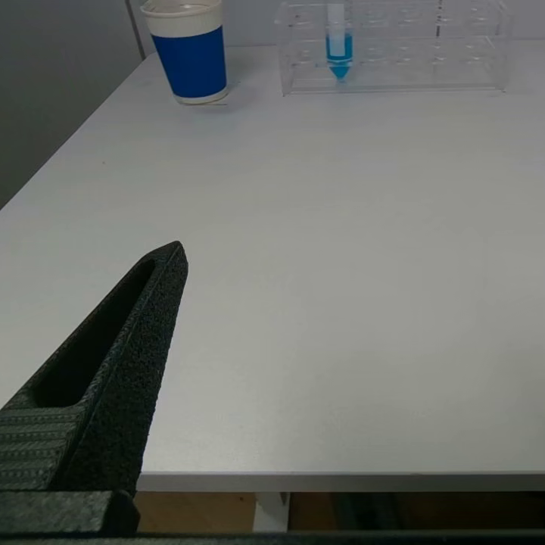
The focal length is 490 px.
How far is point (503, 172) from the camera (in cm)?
40.5
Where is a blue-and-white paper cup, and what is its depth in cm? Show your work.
Position in the image: (179, 35)
Edge pixels: (158, 53), (223, 48)
Apparent span = sqrt((223 - 158)^2 + (53 - 48)^2) = 65 px
True span: about 6.6 cm
Distance from the camera = focal length * true span / apparent span = 490 * 6.6 / 65 = 49.8 cm
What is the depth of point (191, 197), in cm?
39.4
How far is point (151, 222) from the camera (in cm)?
37.1
